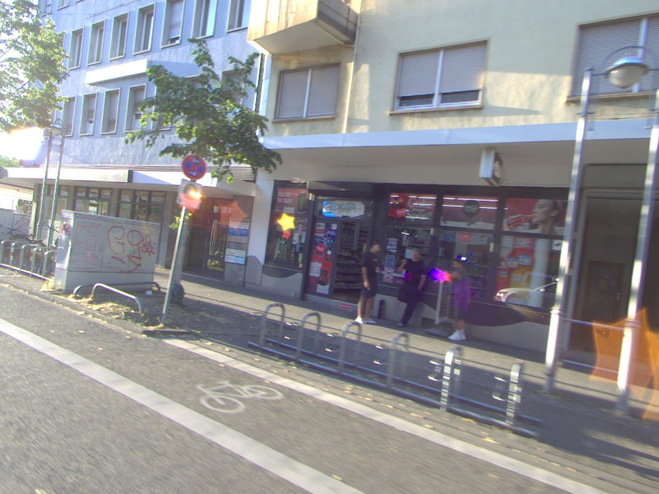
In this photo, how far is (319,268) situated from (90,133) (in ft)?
45.9

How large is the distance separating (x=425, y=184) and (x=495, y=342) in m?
3.81

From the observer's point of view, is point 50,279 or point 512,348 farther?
point 50,279

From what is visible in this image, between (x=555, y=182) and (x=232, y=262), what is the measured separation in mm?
9183

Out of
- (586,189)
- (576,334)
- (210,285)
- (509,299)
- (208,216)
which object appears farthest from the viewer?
(208,216)

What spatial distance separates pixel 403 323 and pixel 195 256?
918 centimetres

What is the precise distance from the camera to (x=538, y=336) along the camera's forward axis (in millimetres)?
8061

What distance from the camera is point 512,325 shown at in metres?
8.32

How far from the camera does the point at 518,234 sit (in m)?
8.42

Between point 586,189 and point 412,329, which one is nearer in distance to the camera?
point 586,189

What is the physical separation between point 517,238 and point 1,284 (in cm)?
1128

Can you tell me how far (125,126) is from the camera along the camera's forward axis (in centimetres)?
1682

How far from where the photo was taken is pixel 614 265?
12.2 meters

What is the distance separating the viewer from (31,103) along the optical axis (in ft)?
50.1

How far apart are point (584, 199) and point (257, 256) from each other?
28.5 feet

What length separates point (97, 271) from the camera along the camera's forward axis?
9142 mm

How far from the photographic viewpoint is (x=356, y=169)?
10.7m

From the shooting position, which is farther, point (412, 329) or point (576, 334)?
point (576, 334)

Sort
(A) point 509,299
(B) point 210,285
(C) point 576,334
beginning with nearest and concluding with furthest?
(A) point 509,299 → (C) point 576,334 → (B) point 210,285

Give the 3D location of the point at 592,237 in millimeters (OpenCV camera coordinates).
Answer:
(8193, -288, 12350)

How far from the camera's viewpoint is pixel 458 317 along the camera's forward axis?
27.3ft

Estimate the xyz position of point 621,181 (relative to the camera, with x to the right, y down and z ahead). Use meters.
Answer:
(5.30, -1.14, 7.21)

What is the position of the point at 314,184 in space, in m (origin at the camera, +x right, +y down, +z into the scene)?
(-0.40, -1.61, 11.01)
